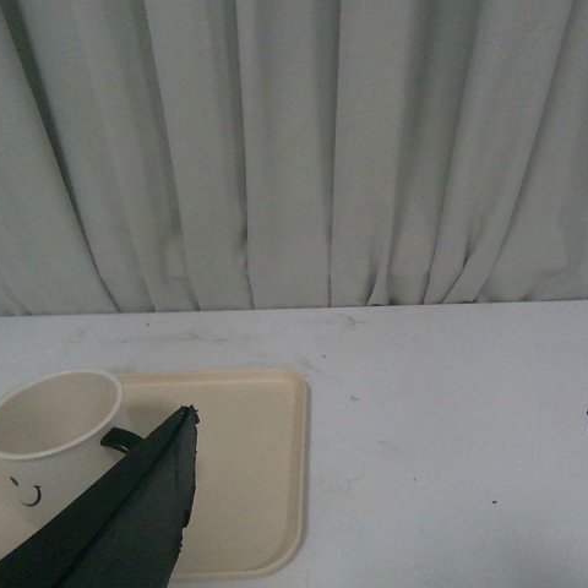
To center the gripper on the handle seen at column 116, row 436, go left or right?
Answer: Left
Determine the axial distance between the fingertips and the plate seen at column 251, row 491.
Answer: 18.8 cm
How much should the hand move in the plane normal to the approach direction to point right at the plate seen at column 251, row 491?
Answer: 7.7 cm to the left, then 26.3 cm down
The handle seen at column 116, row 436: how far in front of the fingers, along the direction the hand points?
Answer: 17.0 cm
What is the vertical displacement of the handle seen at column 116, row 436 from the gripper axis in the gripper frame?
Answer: 18.4 cm down
